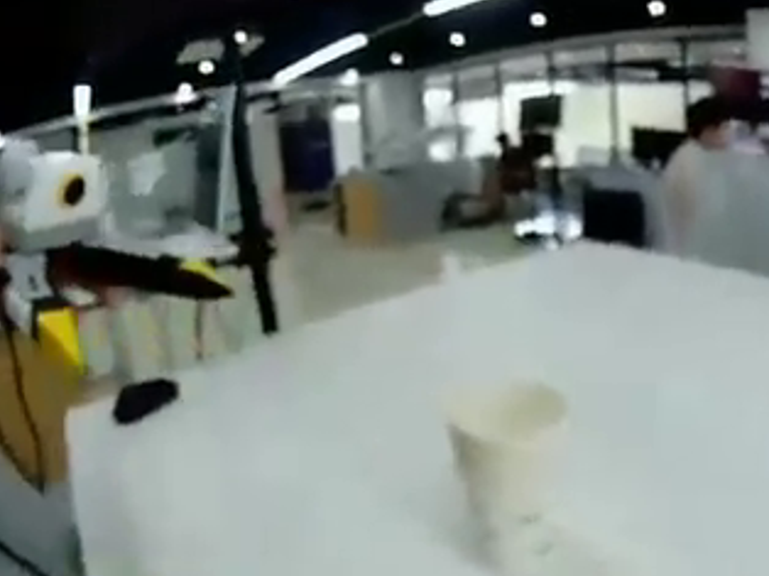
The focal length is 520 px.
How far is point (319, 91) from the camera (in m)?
5.094
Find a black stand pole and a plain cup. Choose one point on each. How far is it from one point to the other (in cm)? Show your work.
Black stand pole: at (255, 238), depth ≈ 85.8 cm
Plain cup: at (517, 464), depth ≈ 28.0 cm
Difference across the image ≈ 46.6 cm
Depth difference = 85.8 - 28.0 = 57.8 cm
Distance = √(difference across the image² + depth difference²) = √(46.6² + 57.8²) = 74.2 cm
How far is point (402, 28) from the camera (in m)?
4.839
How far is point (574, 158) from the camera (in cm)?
532.3
